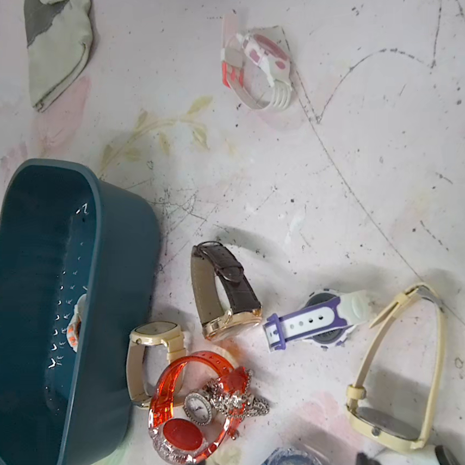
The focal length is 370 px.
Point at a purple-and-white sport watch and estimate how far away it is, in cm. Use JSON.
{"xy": [333, 311], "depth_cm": 19.2}
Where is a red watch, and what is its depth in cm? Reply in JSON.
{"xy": [185, 442], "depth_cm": 25.2}
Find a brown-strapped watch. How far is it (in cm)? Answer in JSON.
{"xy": [214, 261], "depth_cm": 24.2}
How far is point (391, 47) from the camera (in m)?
0.217
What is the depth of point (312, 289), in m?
0.237
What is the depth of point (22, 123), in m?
0.473
